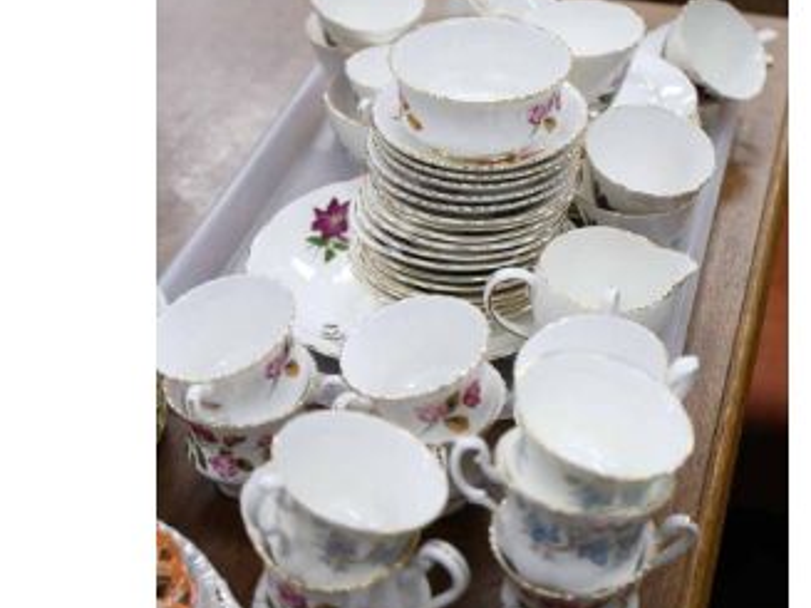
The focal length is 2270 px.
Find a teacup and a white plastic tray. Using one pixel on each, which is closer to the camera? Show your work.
Teacup: at (571, 534), depth ≈ 106.5 cm
White plastic tray: at (328, 162), depth ≈ 145.9 cm
Comparison: 106.5 < 145.9
Closer to the camera: teacup
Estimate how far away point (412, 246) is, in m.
1.273
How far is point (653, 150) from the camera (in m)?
1.377
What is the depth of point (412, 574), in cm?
107.8
